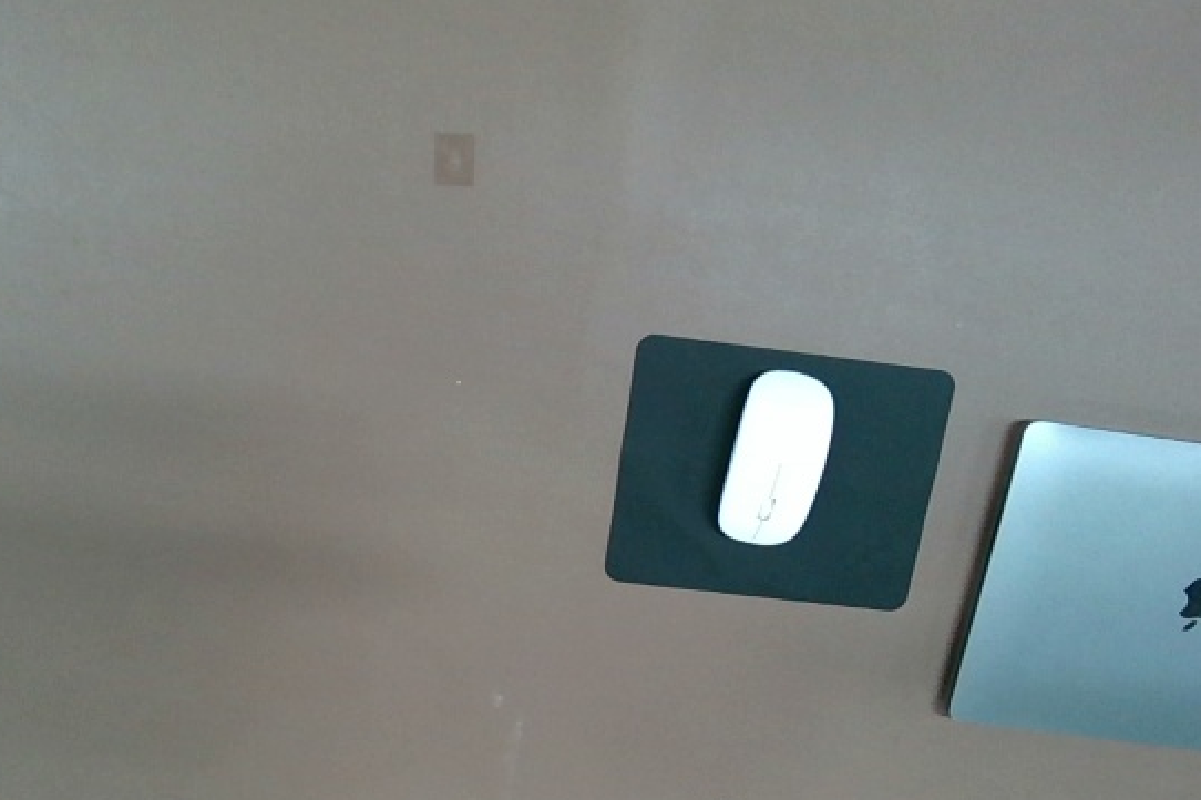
1. If the closed laptop is tapped gently on its right side as the camera sees it, so it shifts a bit, are the mouse and the closed laptop further apart or closer together afterwards?
closer together
2. Is the closed laptop's center x pixel coordinate less than the mouse's?
no
